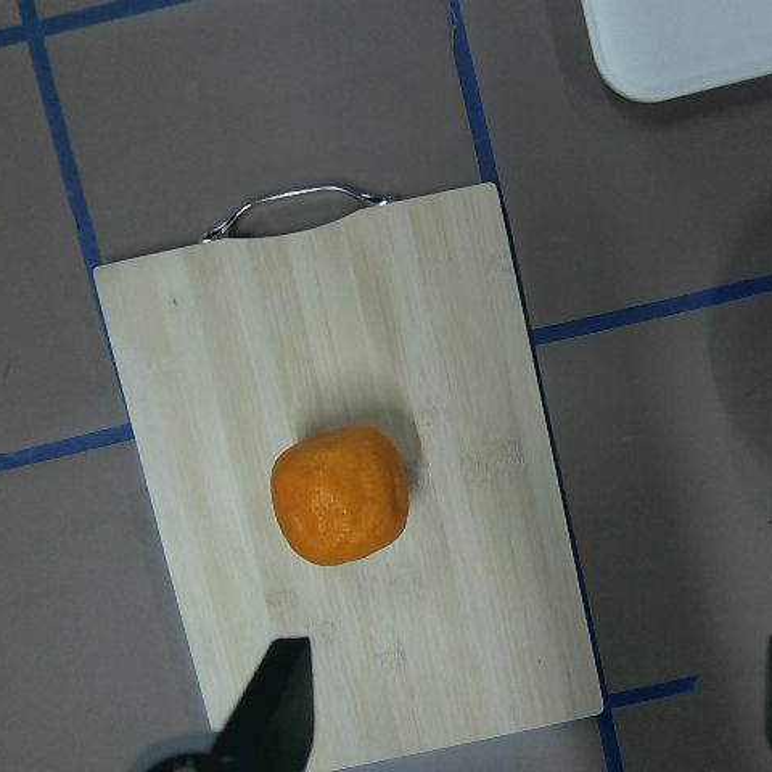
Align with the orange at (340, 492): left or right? For the orange at (340, 492), it's left.
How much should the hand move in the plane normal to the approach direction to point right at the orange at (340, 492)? Move the gripper 83 mm left and 21 mm down.
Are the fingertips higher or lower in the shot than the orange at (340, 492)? In the shot, the fingertips appear lower than the orange at (340, 492).
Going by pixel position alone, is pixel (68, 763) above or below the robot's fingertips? Pixel (68, 763) appears below the robot's fingertips in the frame.
